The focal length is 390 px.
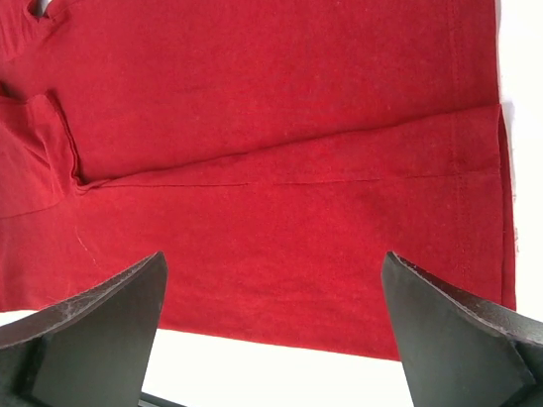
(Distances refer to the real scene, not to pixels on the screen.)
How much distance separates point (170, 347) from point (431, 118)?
0.325 m

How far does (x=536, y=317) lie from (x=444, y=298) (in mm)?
181

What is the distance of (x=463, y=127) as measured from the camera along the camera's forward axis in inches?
8.57

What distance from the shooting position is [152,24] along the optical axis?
325 millimetres

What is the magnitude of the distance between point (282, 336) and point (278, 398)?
0.066 m

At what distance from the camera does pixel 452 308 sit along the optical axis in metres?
0.090

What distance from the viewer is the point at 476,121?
0.214 meters

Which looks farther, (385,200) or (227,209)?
(227,209)

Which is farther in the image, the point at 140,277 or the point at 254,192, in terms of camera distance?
the point at 254,192

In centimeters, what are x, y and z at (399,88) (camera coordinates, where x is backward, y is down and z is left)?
(-24.1, -7.2, -8.0)

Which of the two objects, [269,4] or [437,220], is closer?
[437,220]

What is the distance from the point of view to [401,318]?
0.125m

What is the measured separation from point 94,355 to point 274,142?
8.63 inches

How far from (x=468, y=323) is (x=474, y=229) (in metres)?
0.171

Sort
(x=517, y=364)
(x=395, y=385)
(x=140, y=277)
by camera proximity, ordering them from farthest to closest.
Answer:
(x=395, y=385) → (x=140, y=277) → (x=517, y=364)

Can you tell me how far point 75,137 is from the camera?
39.9cm

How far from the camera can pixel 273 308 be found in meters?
0.317

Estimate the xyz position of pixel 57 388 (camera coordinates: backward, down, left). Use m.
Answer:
(-0.077, 0.037, 0.043)

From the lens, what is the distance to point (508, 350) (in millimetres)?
67

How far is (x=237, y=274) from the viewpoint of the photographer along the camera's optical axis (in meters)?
0.328

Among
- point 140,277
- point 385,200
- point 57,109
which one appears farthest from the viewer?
point 57,109

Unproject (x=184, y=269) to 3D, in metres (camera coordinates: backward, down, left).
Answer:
(-0.357, 0.061, 0.080)

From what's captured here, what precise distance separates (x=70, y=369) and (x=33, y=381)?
0.042 feet
